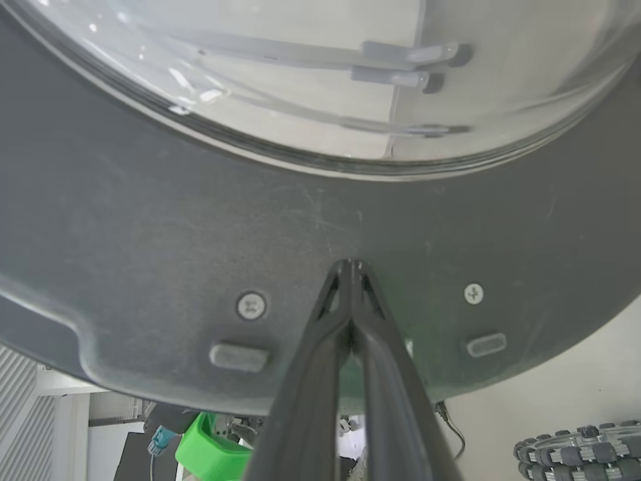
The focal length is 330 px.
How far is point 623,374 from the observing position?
424 millimetres

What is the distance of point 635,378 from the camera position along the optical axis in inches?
16.01

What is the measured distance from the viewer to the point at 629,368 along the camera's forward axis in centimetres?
41.5

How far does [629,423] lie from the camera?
0.399 meters
